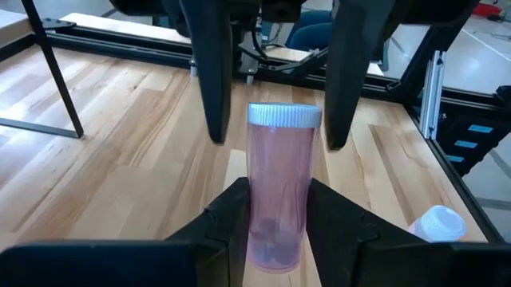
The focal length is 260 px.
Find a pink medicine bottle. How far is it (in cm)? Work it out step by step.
Position in the image: (278, 159)
Edges: (250, 187), (308, 188)
Apparent size = sqrt((308 - 250)**2 + (188 - 187)**2) = 58 px
Actual size ~ 2.1 cm
Depth = focal length * actual size / apparent size = 260 * 2.1 / 58 = 9.4 cm
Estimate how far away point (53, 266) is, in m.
0.034
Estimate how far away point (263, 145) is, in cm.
8.7
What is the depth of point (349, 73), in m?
0.100
